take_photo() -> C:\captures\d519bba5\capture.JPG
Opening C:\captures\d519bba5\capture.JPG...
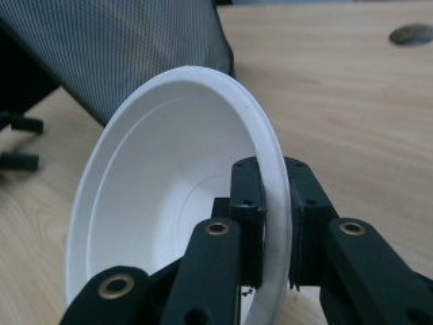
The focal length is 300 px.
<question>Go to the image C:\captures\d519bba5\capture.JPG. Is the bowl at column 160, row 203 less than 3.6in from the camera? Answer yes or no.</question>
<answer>No.</answer>
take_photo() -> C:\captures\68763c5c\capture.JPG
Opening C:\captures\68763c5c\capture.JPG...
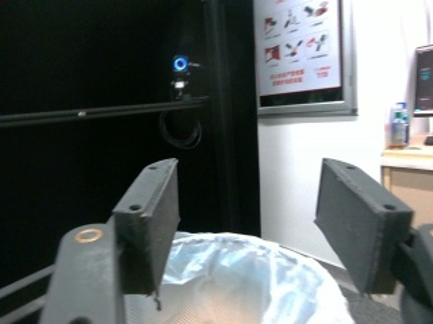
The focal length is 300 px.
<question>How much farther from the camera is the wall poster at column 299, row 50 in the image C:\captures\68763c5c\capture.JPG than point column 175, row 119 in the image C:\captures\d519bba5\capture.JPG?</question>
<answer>50.8in.</answer>
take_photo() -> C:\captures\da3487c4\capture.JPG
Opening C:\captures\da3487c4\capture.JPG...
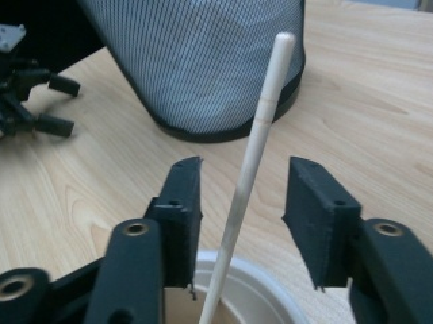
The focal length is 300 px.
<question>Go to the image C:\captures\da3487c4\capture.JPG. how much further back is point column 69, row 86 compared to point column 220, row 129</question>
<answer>Approx. 5.4in.</answer>
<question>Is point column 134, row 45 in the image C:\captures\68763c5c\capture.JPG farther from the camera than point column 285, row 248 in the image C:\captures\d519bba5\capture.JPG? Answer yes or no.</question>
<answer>Yes.</answer>
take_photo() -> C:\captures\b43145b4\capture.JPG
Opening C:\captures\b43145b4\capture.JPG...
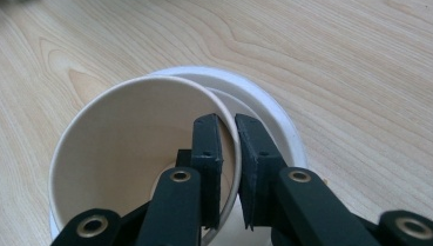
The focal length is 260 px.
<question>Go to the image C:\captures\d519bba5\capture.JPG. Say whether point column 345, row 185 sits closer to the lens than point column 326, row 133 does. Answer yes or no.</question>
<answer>Yes.</answer>
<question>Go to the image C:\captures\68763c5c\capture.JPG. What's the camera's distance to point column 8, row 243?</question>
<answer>Approx. 43.8in.</answer>
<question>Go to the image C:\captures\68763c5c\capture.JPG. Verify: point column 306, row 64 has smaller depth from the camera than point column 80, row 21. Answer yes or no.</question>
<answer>No.</answer>
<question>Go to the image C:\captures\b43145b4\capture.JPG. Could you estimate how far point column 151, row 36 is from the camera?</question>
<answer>Approx. 9.5in.</answer>
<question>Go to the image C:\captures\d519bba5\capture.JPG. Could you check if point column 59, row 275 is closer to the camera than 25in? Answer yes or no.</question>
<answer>Yes.</answer>
